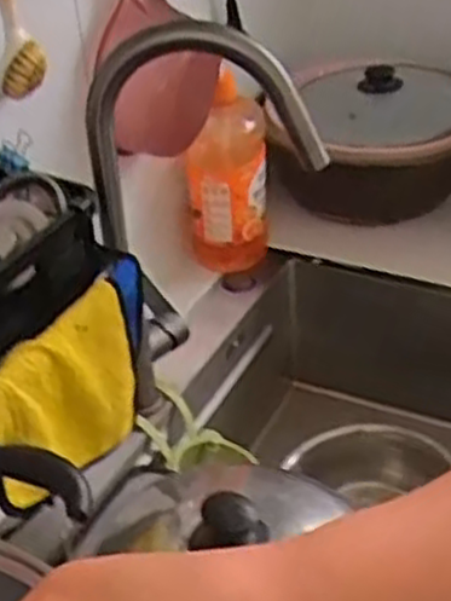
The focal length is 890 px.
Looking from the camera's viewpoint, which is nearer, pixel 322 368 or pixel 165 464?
pixel 165 464

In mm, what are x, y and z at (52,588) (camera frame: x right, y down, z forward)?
(-62, 104, 320)

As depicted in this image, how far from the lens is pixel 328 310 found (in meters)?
1.118

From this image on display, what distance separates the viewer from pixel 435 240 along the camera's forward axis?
1.205m

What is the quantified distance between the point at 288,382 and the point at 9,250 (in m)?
0.577

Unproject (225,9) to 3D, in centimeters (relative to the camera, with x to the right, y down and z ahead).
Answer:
(0.2, -34.8, 112.5)

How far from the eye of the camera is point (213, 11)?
112.5 cm

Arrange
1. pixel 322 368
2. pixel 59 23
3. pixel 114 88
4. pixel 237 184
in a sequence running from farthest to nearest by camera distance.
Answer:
pixel 322 368, pixel 237 184, pixel 59 23, pixel 114 88

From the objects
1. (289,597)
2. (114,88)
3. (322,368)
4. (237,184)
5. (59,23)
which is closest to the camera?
(289,597)

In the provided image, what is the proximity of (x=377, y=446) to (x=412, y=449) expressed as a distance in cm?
4.6

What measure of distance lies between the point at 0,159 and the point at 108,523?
0.338 m

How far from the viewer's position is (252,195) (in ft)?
3.608

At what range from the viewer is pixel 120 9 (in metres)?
0.918

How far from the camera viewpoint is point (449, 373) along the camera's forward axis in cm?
112.3

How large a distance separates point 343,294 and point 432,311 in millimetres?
110

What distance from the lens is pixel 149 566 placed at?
31.6 centimetres

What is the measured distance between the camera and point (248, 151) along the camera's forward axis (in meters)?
1.086

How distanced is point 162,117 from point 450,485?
673 millimetres

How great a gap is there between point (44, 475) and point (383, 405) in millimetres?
733

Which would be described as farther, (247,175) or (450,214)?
(450,214)

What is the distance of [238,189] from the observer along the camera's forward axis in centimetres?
108.0

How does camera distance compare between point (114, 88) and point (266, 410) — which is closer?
point (114, 88)

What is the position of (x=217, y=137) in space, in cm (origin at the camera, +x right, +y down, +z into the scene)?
(-0.8, -19.2, 109.5)
